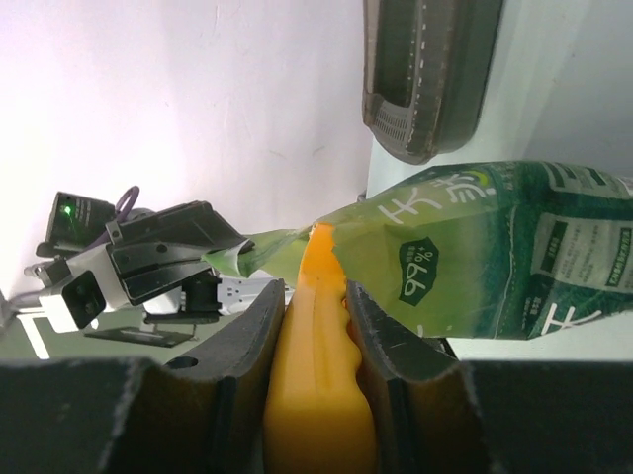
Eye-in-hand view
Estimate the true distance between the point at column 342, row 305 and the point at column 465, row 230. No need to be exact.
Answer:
I'd say 15 centimeters.
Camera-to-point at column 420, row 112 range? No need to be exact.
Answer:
I'd say 45 centimeters.
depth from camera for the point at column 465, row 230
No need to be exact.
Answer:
That's 23 centimeters.
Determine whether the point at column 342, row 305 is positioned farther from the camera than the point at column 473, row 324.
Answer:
No.
